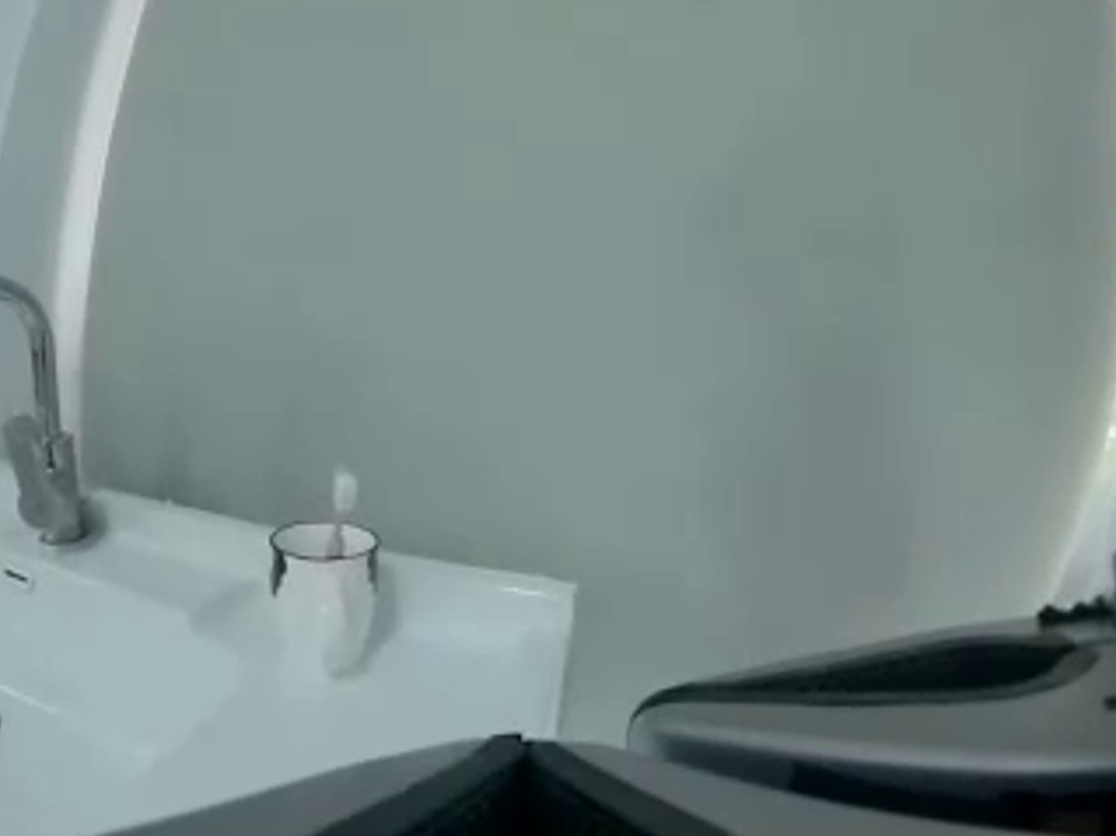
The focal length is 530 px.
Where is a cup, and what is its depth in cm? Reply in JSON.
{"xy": [320, 592], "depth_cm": 32.9}
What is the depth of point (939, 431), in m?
0.564
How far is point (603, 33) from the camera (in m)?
0.515
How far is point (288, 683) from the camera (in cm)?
34.0
